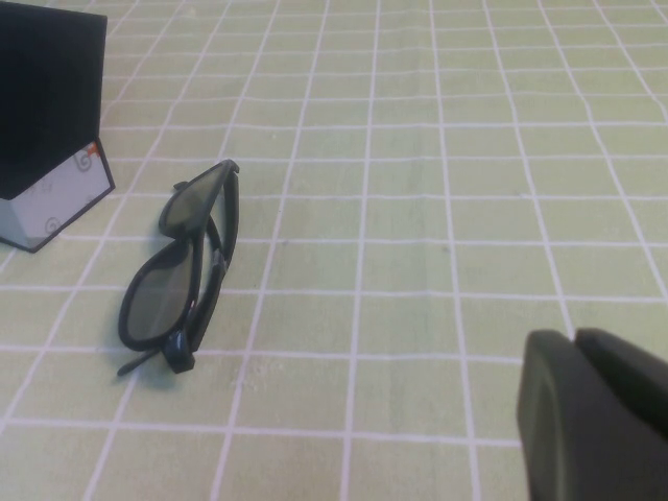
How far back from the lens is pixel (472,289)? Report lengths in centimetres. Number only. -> 30.8
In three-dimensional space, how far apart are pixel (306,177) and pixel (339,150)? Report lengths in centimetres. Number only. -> 3.4
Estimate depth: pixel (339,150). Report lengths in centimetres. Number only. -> 40.2
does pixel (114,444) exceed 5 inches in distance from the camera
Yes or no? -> Yes
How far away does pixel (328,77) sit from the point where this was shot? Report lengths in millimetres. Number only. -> 473
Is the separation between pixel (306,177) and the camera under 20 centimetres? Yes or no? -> No
